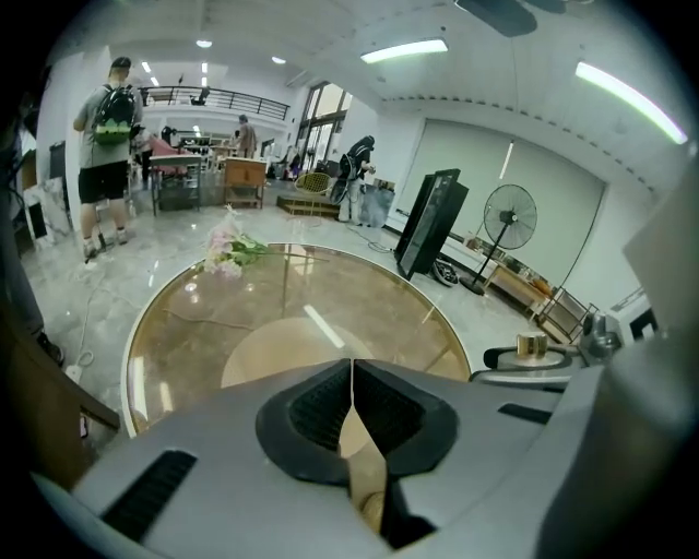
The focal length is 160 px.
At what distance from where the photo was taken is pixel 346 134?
134.62 inches

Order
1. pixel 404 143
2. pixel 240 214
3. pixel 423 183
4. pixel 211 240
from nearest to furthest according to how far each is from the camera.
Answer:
pixel 211 240 < pixel 423 183 < pixel 240 214 < pixel 404 143

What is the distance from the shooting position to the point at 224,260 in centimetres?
25.8

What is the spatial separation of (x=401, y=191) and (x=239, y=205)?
3006 mm

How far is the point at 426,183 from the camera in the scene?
59.82 inches

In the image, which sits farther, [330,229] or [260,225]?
[330,229]

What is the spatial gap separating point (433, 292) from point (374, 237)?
4.503 feet

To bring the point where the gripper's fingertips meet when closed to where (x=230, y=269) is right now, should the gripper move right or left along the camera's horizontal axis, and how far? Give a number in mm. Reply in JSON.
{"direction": "left", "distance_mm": 226}

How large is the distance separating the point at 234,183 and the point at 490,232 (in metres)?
3.493

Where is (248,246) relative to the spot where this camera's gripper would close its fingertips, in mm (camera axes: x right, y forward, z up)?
(-217, 191, 118)

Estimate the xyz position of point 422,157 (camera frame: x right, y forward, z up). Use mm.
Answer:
(1393, 2669, 2367)

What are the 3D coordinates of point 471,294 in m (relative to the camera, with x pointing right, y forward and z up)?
(1.436, 1.713, -0.196)

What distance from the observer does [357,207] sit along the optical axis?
2.729 m

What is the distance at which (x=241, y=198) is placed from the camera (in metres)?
2.154

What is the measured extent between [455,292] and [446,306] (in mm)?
460

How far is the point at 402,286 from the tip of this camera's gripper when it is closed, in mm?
390

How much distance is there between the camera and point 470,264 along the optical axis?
7.865ft

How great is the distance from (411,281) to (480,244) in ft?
6.148

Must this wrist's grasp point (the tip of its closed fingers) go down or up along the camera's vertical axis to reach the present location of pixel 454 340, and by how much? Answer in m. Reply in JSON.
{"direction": "down", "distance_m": 0.085}

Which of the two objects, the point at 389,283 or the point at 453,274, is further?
the point at 453,274

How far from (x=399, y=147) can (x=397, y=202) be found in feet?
3.782

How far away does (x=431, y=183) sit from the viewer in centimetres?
135.3

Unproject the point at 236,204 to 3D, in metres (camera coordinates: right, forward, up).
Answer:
(-1.782, 2.136, 1.141)

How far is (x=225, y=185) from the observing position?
1.890 meters

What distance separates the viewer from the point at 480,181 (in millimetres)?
2133

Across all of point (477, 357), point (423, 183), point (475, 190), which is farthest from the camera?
point (475, 190)

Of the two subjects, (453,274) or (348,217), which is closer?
(453,274)
